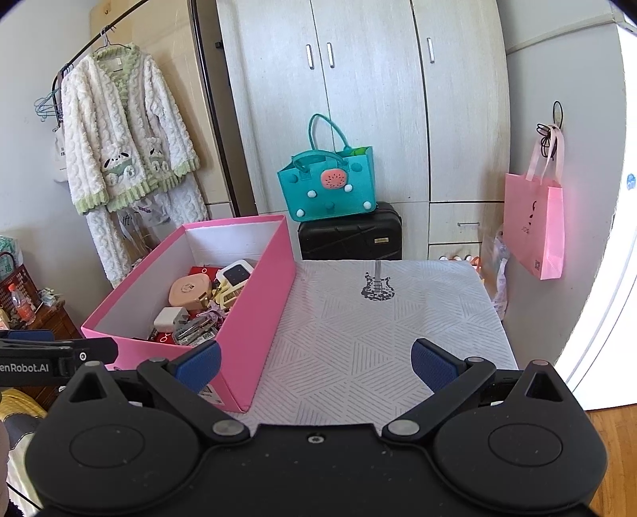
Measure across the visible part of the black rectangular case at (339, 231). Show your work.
Physical span ≈ 34.8 cm
Opposite edges: (298, 231), (401, 231)
Span in pixels = 401 − 298 = 103 px
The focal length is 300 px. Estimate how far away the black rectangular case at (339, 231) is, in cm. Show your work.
Distance from the camera = focal length × physical span / span in pixels = 300 × 34.8 / 103 = 101.4 cm
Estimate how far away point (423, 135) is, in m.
0.94
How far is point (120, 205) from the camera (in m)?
0.88
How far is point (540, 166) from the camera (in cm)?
64.8
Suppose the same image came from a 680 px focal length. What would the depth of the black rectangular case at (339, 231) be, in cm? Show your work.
Distance from the camera = focal length × physical span / span in pixels = 680 × 34.8 / 103 = 229.7 cm
